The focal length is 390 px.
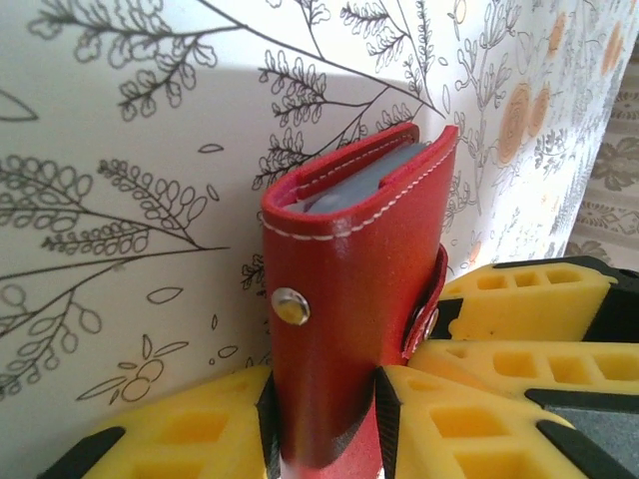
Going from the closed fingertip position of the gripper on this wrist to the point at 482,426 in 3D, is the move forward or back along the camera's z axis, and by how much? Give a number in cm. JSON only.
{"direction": "back", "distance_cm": 2.4}

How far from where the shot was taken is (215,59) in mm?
63

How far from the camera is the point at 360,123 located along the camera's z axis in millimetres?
98

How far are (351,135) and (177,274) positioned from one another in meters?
0.05

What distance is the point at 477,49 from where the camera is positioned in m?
0.14

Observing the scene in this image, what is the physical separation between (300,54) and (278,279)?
0.150 ft

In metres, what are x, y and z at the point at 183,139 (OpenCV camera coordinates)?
(-0.023, -0.017, 0.063)

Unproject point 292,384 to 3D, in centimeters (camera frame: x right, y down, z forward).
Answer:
(-0.6, 2.6, 7.0)

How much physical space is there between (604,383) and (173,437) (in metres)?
0.10

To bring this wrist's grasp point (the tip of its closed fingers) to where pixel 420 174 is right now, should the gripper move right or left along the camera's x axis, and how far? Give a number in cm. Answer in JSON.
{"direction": "right", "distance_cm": 1.8}

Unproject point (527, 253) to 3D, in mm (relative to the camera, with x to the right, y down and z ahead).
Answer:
(166, 11, 314)

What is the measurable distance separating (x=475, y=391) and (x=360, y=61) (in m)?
0.08

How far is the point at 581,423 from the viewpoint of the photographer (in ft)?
0.28

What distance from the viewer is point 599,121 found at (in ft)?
1.28

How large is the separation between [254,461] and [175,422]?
0.052ft

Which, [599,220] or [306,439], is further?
[599,220]

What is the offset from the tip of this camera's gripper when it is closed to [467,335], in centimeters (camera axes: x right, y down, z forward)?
(5.1, 0.1, 4.8)

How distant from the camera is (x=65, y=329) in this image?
58 millimetres

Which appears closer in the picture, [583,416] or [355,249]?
[355,249]

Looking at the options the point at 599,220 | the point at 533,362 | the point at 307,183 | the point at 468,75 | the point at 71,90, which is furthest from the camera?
the point at 599,220

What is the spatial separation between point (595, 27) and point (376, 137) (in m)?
0.26

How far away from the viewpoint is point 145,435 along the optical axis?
0.06m

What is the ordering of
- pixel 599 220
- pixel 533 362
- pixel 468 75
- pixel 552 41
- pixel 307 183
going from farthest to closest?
1. pixel 599 220
2. pixel 552 41
3. pixel 468 75
4. pixel 533 362
5. pixel 307 183

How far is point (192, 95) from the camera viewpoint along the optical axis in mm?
62

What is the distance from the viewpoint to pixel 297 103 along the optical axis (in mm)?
80

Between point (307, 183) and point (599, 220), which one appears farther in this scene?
point (599, 220)

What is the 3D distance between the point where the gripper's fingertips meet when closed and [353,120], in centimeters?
6.4
